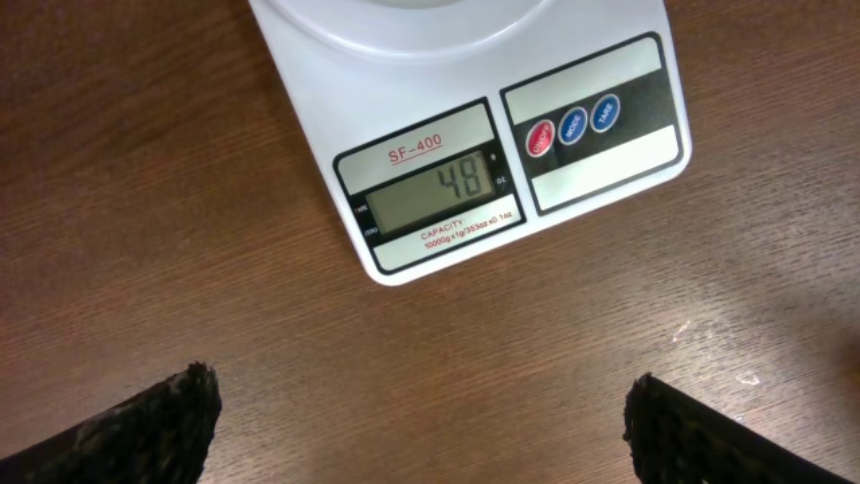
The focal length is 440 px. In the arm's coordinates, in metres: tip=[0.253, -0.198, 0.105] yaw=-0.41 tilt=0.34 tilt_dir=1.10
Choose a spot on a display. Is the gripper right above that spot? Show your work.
Display: pixel (449, 186)
Going straight down, the gripper lands at: (423, 285)
Error right in the image ≈ 0.010 m
Error up in the image ≈ 0.047 m
Image right, in the arm's axes = (cos(yaw), sin(yaw)) = (cos(-0.41), sin(-0.41)) = (0.917, -0.399)
Image up, in the arm's axes = (-sin(yaw), cos(yaw)) = (0.399, 0.917)
Move = error right * image right + error up * image up = 0.010 * (0.917, -0.399) + 0.047 * (0.399, 0.917) = (0.028, 0.039) m
New position = tip + move = (0.253, -0.198) + (0.028, 0.039) = (0.281, -0.159) m
Length of the move = sqrt(0.028^2 + 0.039^2) = 0.048 m
Lined up (within 0.02 m)? 0.048 >= 0.02, so no
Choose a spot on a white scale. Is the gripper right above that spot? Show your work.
White scale: pixel (491, 109)
Going straight down, the gripper lands at: (423, 285)
Error right in the image ≈ 0.026 m
Error up in the image ≈ 0.078 m
Image right, in the arm's axes = (cos(yaw), sin(yaw)) = (cos(-0.41), sin(-0.41)) = (0.917, -0.399)
Image up, in the arm's axes = (-sin(yaw), cos(yaw)) = (0.399, 0.917)
Move = error right * image right + error up * image up = 0.026 * (0.917, -0.399) + 0.078 * (0.399, 0.917) = (0.055, 0.061) m
New position = tip + move = (0.253, -0.198) + (0.055, 0.061) = (0.308, -0.137) m
Length of the move = sqrt(0.055^2 + 0.061^2) = 0.082 m
Lined up (within 0.02 m)? 0.082 >= 0.02, so no
